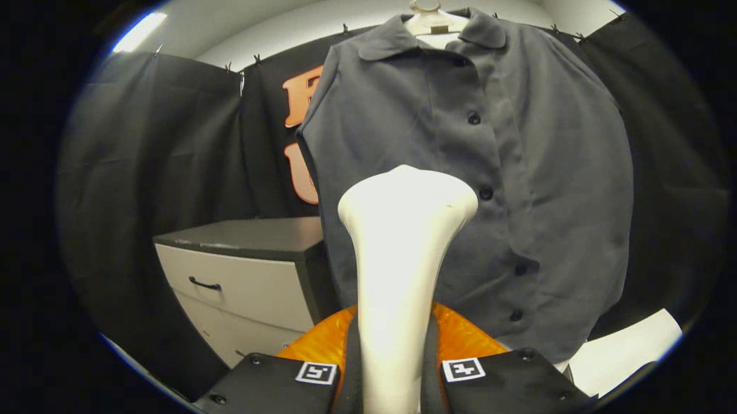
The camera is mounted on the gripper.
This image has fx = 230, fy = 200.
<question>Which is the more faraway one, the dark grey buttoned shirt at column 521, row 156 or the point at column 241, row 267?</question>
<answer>The point at column 241, row 267.</answer>
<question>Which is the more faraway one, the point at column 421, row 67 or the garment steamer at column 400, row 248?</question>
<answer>The point at column 421, row 67.</answer>
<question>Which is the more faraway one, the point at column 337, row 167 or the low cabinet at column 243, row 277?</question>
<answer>The low cabinet at column 243, row 277.</answer>
